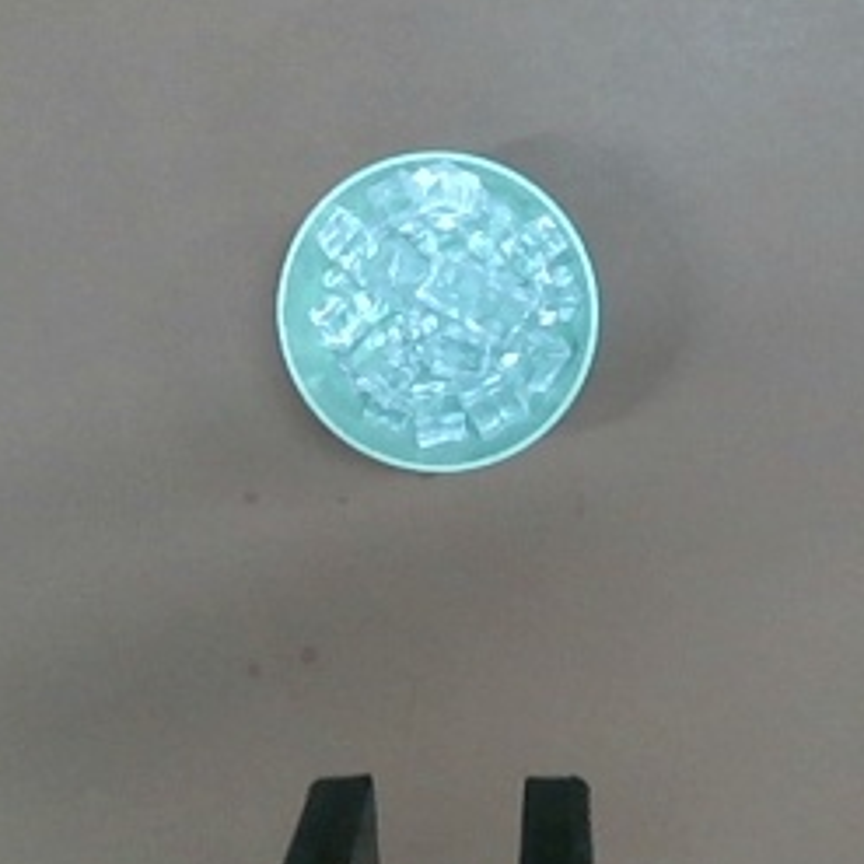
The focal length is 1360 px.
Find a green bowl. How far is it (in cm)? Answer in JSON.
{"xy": [330, 390], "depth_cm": 58.1}
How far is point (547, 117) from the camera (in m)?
0.60
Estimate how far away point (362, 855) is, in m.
0.15
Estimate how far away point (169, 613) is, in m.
0.64
